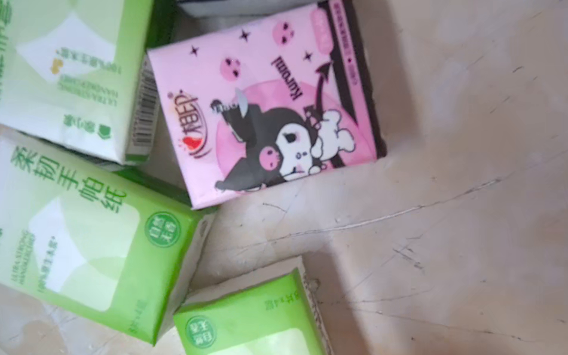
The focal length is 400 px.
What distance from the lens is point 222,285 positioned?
16.8 cm

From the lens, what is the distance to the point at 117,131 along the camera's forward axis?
155 millimetres

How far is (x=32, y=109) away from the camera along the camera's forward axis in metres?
0.160

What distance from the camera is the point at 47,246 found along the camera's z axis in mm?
160

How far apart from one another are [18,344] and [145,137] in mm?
110

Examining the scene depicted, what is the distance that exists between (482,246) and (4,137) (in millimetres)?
189

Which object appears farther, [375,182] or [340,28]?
[375,182]

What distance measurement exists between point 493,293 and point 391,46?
10.6cm

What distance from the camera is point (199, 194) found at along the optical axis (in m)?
0.150

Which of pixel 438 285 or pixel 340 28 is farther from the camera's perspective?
pixel 438 285

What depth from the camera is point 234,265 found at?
17.7cm

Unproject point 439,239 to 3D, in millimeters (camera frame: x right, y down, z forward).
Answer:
(67, 25, 164)

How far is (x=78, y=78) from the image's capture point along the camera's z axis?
0.157m

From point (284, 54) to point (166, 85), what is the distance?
0.042 metres

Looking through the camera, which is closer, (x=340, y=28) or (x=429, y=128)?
(x=340, y=28)

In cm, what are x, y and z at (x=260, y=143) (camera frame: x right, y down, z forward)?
(-0.7, -1.0, 14.6)

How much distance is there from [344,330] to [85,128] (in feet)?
0.411

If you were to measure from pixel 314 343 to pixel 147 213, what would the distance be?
0.077 meters

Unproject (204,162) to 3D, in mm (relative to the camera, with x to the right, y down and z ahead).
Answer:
(-27, -4, 150)

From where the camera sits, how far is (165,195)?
0.520ft

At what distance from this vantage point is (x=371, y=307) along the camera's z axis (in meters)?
0.169
